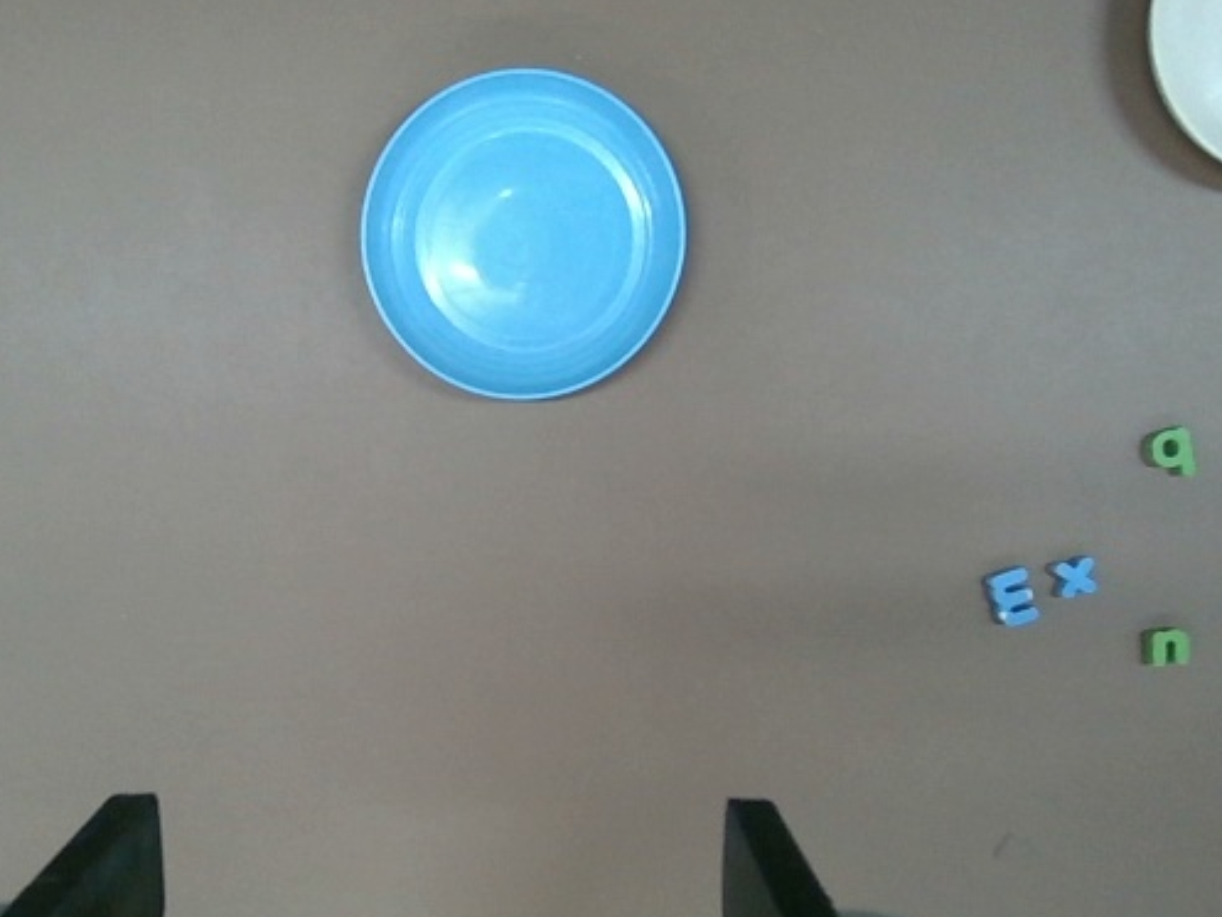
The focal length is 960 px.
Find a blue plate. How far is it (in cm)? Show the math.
Location: (524, 210)
Edges: (523, 70), (523, 399)
Size in pixels = 399 − 70 = 329 px
Real size ≈ 20.0 cm
Distance = focal length × real size ÷ size in pixels = 960 × 20.0 ÷ 329 = 58.4 cm
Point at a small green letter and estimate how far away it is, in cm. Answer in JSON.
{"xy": [1169, 647], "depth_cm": 62.1}
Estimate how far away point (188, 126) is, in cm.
60.6
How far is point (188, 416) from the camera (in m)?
0.627
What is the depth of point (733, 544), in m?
0.626
